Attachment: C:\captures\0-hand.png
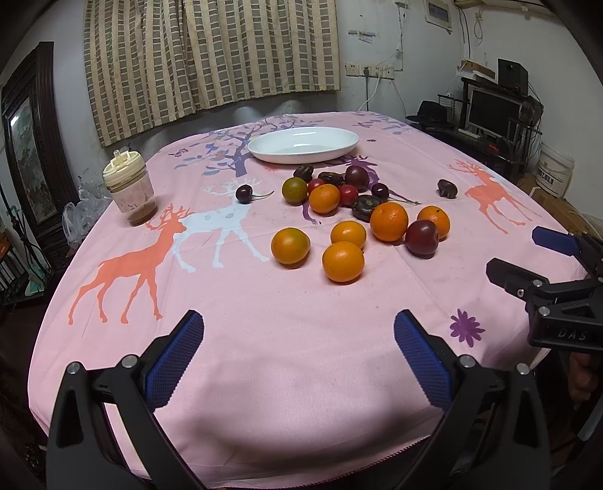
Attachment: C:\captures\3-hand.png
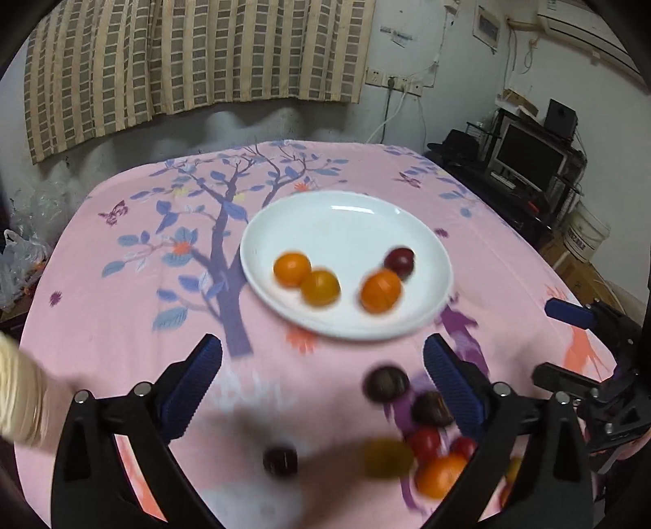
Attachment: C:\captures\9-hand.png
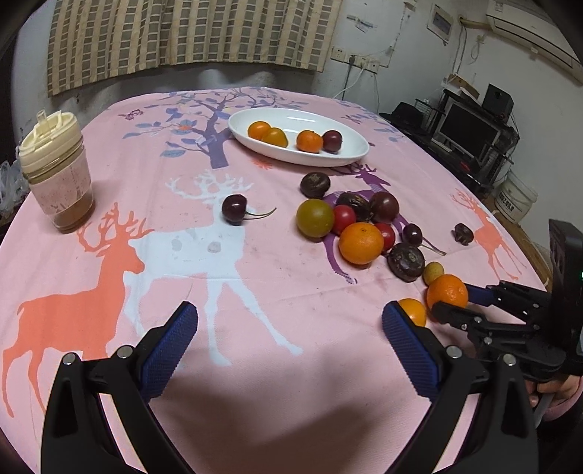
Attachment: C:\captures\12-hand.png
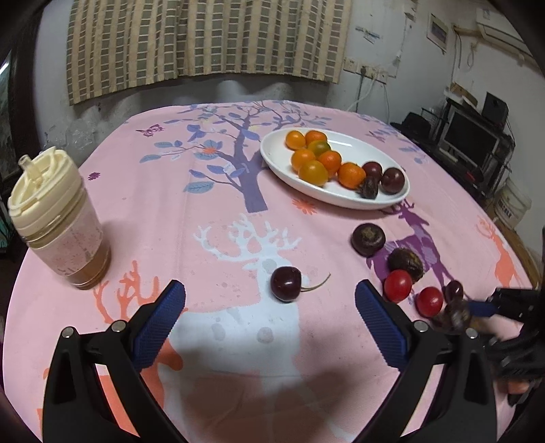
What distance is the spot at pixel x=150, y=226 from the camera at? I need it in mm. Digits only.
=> 206
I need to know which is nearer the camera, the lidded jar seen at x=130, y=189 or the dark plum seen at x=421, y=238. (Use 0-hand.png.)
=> dark plum
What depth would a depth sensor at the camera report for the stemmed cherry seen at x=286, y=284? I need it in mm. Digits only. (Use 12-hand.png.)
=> 160
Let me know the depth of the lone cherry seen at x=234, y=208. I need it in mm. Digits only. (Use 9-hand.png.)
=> 214
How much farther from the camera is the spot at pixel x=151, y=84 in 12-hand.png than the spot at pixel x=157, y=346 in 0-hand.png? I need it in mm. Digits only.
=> 667
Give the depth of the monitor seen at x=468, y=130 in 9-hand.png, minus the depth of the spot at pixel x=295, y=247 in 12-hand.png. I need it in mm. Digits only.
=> 850
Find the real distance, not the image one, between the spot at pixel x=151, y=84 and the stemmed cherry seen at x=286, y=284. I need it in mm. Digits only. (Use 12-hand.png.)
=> 1108
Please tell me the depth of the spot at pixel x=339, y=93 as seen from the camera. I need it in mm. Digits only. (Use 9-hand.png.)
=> 1047
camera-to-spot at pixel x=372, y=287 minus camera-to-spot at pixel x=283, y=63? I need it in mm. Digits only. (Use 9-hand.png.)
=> -603
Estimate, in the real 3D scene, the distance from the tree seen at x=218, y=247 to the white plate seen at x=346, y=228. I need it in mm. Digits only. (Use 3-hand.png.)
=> 180
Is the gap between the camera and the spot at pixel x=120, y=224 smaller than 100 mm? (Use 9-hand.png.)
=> No.
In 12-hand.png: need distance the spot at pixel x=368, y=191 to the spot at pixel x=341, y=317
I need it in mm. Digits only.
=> 174
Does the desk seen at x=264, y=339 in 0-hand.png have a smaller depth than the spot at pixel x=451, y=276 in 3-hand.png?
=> Yes.
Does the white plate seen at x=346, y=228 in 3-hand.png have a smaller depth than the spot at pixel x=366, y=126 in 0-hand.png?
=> Yes.
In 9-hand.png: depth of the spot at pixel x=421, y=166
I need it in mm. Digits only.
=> 452
